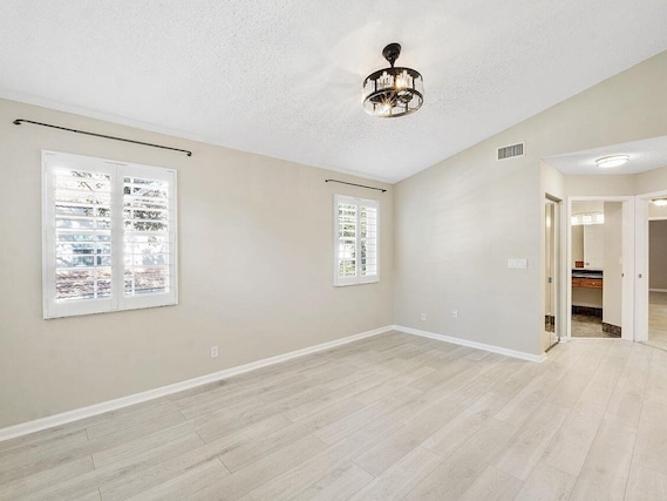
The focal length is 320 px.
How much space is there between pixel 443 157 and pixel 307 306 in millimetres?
3079

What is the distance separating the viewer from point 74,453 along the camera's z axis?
7.70ft

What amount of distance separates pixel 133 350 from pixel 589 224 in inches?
353

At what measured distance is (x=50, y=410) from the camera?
2.70 m

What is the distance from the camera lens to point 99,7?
6.28 ft

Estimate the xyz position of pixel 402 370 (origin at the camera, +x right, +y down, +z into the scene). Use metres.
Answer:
(0.84, 1.44, 3.83)

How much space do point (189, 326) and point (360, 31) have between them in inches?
124

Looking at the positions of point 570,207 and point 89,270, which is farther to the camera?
point 570,207

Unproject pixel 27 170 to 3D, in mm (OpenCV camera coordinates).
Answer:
(-2447, -639, 2615)

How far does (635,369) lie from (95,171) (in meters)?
6.17

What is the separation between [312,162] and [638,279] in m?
5.25

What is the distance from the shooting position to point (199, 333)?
3.48 meters

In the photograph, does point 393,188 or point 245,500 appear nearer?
point 245,500

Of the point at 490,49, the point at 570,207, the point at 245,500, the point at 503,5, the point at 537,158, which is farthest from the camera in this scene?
the point at 570,207

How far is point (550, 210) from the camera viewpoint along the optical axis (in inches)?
193

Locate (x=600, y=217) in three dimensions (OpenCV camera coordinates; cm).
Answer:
(590, -72, 692)

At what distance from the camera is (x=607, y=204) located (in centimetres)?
531

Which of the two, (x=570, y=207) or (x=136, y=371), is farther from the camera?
(x=570, y=207)

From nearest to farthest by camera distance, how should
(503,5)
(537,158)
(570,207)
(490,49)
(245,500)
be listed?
(245,500) → (503,5) → (490,49) → (537,158) → (570,207)

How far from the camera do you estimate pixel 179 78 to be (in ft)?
8.37

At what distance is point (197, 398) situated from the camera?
315 centimetres

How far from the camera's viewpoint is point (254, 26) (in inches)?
85.5

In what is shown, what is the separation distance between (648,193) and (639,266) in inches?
43.9
